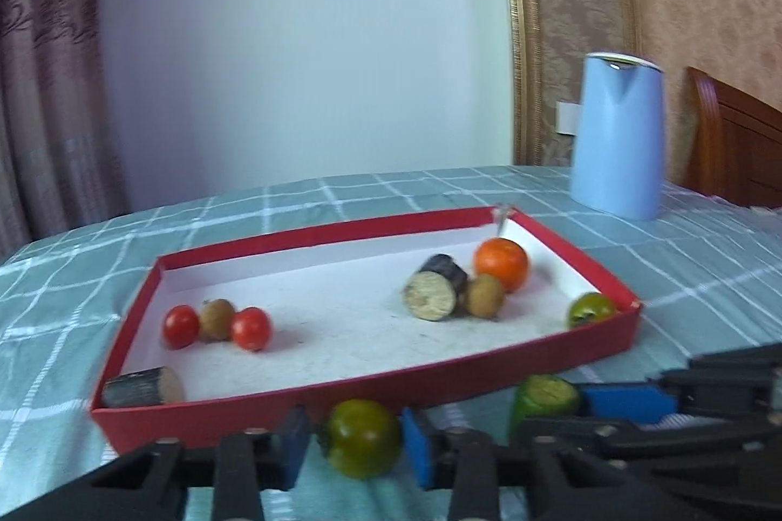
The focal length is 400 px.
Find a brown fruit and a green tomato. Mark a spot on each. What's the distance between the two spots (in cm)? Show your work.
Brown fruit: pixel (485, 294), depth ≈ 25.2 cm
Green tomato: pixel (360, 438), depth ≈ 15.0 cm
Difference in the image plane ≈ 10.3 cm
Depth difference = 25.2 - 15.0 = 10.2 cm
Straight-line distance = √(difference in the image plane² + depth difference²) = √(10.3² + 10.2²) = 14.5 cm
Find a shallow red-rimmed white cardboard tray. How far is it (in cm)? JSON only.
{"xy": [330, 285], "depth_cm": 31.3}
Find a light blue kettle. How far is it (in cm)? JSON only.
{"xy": [617, 153], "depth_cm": 43.1}
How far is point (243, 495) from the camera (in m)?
0.071
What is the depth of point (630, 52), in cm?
75.6
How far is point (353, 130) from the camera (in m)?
1.075
